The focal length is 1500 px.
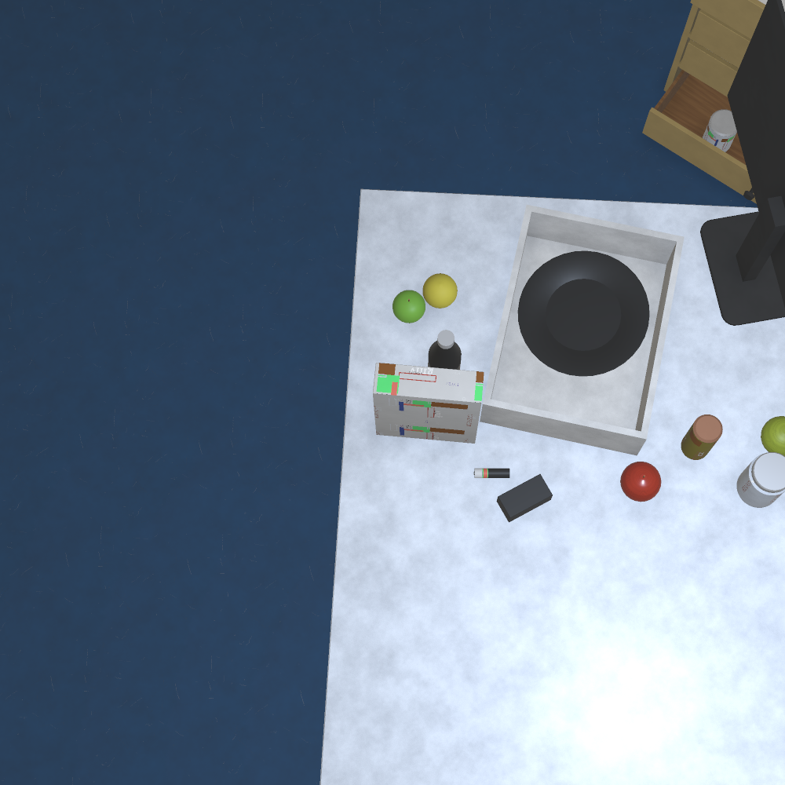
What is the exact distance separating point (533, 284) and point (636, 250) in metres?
0.228

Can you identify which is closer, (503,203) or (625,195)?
(503,203)

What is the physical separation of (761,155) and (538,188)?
3.739ft

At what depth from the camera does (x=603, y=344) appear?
2762 mm

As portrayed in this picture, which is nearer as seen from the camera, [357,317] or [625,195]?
[357,317]

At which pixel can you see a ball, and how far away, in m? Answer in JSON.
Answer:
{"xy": [439, 290], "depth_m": 2.823}

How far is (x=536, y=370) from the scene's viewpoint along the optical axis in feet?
9.318

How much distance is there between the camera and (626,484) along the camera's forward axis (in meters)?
2.722

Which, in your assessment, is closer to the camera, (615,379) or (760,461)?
(760,461)

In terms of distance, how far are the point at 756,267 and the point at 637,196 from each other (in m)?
1.026

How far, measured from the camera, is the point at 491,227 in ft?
9.608

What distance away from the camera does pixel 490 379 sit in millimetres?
2714

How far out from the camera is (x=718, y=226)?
2.912 metres

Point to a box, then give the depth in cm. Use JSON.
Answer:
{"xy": [427, 402], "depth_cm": 256.9}

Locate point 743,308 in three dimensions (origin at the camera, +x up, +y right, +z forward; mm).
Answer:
(160, 671, 2863)

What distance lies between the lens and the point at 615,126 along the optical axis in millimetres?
3858

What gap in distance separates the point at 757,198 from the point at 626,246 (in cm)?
25.8

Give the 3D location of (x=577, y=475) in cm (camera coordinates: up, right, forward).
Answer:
(-15.4, 34.4, 278.4)

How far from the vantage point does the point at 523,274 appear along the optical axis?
2896mm
